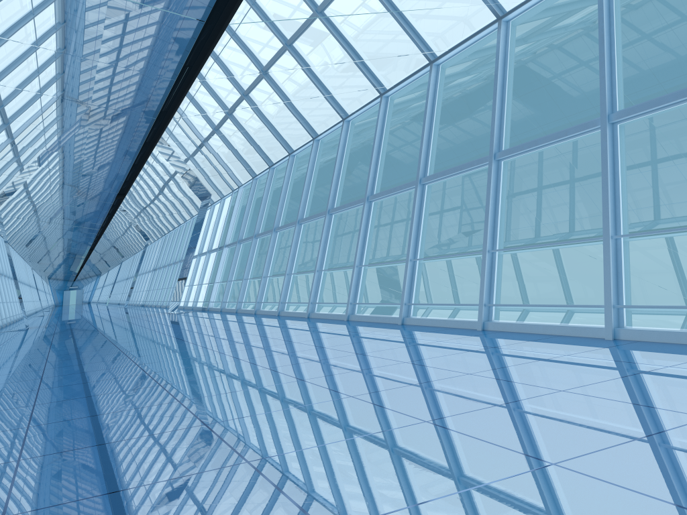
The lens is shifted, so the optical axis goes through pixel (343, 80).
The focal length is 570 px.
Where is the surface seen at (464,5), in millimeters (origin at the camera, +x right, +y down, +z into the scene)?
(1691, -1056, 7933)

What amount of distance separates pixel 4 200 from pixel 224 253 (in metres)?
7.79

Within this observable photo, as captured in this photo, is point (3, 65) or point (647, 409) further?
point (3, 65)

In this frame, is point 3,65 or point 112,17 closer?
point 112,17

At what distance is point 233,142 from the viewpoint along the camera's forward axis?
520 inches

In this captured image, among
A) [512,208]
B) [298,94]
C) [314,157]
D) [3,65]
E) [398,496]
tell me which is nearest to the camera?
[398,496]

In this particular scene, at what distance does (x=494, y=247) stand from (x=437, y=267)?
109 ft

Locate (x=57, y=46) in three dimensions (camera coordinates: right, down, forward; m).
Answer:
(-3.64, -0.43, 7.23)

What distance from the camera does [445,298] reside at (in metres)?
38.4

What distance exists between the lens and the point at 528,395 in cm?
353

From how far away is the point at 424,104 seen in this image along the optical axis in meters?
45.7

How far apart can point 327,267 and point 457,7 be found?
26.6 meters

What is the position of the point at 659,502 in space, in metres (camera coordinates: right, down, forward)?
(1.05, 1.40, 1.89)

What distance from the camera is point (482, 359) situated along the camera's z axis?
4.97 meters

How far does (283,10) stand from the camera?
20.9ft

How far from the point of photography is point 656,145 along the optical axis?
53212 mm

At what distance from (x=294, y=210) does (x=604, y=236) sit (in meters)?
29.2

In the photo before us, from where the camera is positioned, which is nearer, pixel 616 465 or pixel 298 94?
pixel 616 465

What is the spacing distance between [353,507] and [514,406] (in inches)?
62.1

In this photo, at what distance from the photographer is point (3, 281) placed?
741 inches

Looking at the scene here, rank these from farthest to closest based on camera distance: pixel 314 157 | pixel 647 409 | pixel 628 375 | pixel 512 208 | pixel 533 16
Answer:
pixel 533 16 > pixel 512 208 > pixel 314 157 > pixel 628 375 > pixel 647 409

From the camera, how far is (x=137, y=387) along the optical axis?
5164 millimetres

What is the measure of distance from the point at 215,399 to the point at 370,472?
7.50ft
